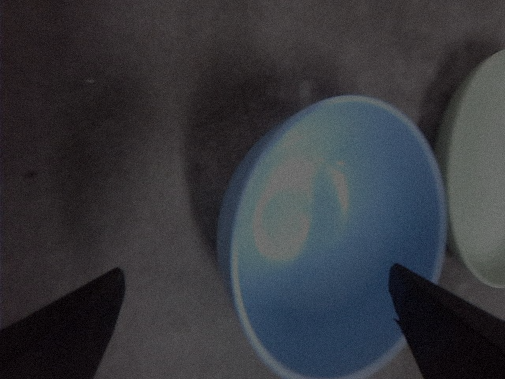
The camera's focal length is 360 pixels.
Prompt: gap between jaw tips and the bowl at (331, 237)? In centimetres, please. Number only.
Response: 11.3

